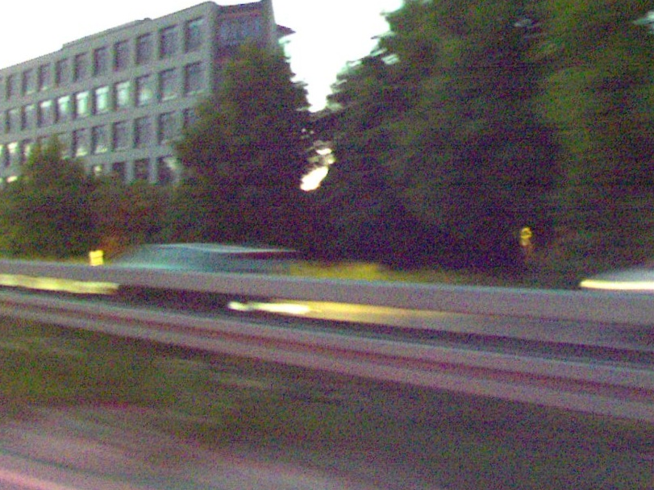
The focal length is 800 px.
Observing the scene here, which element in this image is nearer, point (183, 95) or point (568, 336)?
point (568, 336)

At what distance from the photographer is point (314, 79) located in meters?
39.2

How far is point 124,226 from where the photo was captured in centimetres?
5186

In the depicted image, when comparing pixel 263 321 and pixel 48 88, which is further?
pixel 48 88

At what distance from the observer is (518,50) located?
24.7 meters

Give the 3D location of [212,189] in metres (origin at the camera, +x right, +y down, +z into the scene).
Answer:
(-5.48, -2.61, 38.85)

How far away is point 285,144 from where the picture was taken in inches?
1503

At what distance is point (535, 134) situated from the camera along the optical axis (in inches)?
983

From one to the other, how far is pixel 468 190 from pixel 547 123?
3556 millimetres

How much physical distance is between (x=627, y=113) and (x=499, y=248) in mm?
34504

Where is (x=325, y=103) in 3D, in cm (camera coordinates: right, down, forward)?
(-7, -708, 4112)

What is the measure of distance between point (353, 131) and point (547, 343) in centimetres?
2465

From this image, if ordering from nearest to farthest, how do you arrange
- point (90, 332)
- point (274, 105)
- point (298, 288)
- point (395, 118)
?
point (298, 288) < point (90, 332) < point (395, 118) < point (274, 105)

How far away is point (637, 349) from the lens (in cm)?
1041

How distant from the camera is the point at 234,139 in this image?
36989mm

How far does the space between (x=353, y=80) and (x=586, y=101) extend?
19482mm

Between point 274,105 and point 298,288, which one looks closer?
point 298,288

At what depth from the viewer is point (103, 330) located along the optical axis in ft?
37.4

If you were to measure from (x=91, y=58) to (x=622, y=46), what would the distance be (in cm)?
6341

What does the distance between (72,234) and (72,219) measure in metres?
1.42

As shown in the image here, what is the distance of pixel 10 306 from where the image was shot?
1120 centimetres

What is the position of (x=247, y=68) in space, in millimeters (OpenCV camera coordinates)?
(-4002, -8675, 40717)

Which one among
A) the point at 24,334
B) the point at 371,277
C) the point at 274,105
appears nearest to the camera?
the point at 371,277
